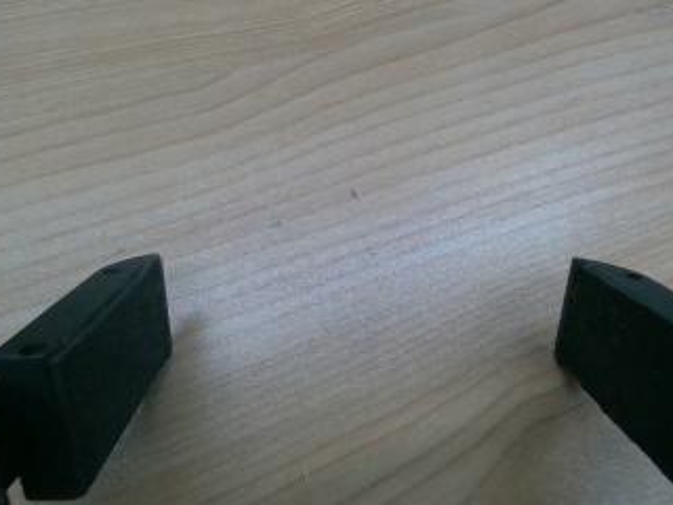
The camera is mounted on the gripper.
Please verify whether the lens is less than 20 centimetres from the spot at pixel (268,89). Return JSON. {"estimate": true}
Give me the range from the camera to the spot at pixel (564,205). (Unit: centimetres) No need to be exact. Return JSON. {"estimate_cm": 13}
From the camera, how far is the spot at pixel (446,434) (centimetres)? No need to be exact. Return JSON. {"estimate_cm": 10}
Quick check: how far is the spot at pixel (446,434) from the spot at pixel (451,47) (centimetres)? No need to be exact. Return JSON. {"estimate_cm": 12}
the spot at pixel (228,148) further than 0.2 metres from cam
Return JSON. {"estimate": false}
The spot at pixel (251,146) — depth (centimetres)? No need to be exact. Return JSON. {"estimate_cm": 13}
